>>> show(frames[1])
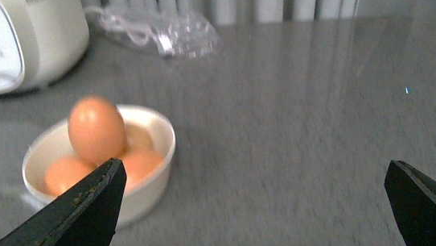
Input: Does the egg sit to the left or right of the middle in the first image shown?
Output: left
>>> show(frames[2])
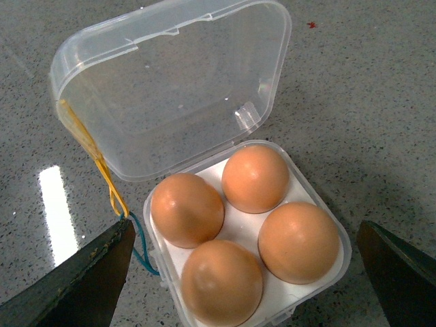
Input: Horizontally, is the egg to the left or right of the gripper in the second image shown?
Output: right
